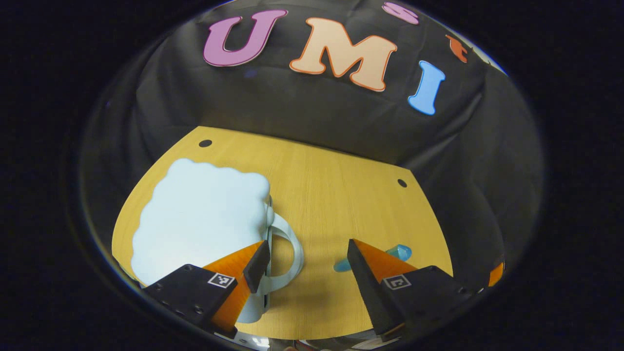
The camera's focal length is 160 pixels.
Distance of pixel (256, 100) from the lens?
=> 472 mm
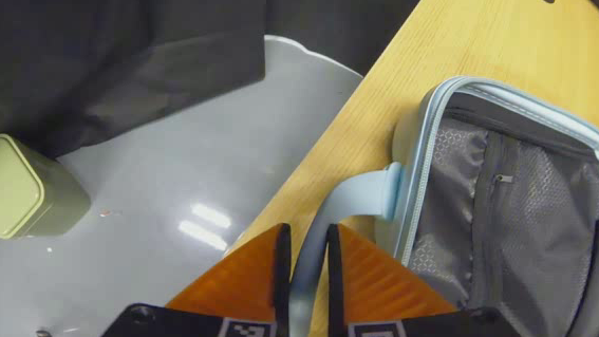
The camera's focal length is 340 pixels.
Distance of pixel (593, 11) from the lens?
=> 348 mm
